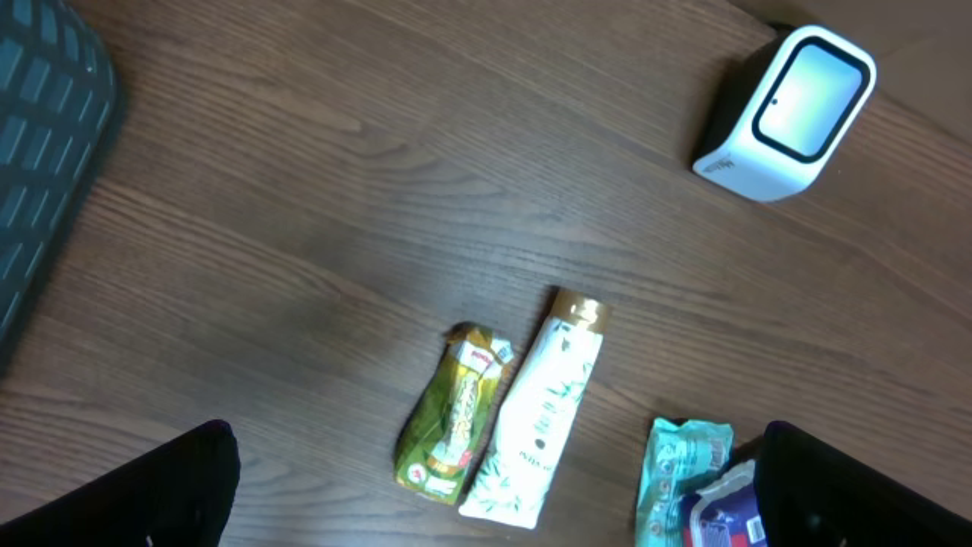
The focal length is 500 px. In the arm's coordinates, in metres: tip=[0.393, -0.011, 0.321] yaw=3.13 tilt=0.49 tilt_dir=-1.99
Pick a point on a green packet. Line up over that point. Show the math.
Green packet: pixel (444, 427)
Where the gripper would land: (406, 309)
Offset right in the image ≈ 0.028 m
Offset up in the image ≈ -0.089 m
Image right, in the arm's axes = (cos(yaw), sin(yaw)) = (cos(3.13), sin(3.13)) = (-1.000, 0.012)
Image up, in the arm's axes = (-sin(yaw), cos(yaw)) = (-0.012, -1.000)
Move = offset right × image right + offset up × image up = 0.028 × (-1.000, 0.012) + (-0.089) × (-0.012, -1.000) = (-0.027, 0.089) m
New position = tip + move = (0.393, -0.011) + (-0.027, 0.089) = (0.366, 0.078) m
Distance to move = √((-0.027)² + 0.089²) = 0.093 m
Lined up already (within 0.02 m)? 0.093 ≥ 0.02, so no
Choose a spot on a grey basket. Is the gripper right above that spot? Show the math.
Grey basket: pixel (58, 90)
Where the gripper would land: (406, 309)
Offset right in the image ≈ -0.210 m
Offset up in the image ≈ 0.138 m
Image right, in the arm's axes = (cos(yaw), sin(yaw)) = (cos(3.13), sin(3.13)) = (-1.000, 0.012)
Image up, in the arm's axes = (-sin(yaw), cos(yaw)) = (-0.012, -1.000)
Move = offset right × image right + offset up × image up = -0.210 × (-1.000, 0.012) + 0.138 × (-0.012, -1.000) = (0.208, -0.141) m
New position = tip + move = (0.393, -0.011) + (0.208, -0.141) = (0.601, -0.152) m
Distance to move = √(0.208² + (-0.141)²) = 0.251 m
Lined up (within 0.02 m)? 0.251 ≥ 0.02, so no
